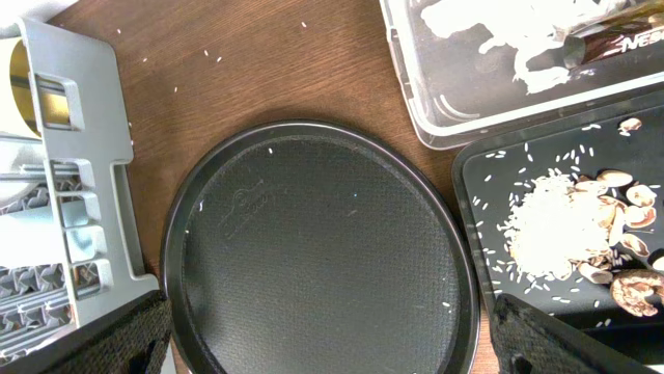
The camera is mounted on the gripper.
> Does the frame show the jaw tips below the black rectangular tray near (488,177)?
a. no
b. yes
b. yes
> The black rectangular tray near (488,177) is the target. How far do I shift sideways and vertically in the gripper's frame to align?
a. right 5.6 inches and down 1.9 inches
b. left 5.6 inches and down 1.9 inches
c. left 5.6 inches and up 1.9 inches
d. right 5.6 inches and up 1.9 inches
a. right 5.6 inches and down 1.9 inches
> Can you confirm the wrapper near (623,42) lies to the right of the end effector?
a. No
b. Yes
b. Yes
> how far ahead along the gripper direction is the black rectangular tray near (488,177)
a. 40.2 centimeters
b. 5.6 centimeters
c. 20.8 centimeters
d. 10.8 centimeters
c. 20.8 centimeters
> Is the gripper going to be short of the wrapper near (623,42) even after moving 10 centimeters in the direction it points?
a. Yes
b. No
a. Yes
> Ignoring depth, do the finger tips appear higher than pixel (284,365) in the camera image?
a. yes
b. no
a. yes
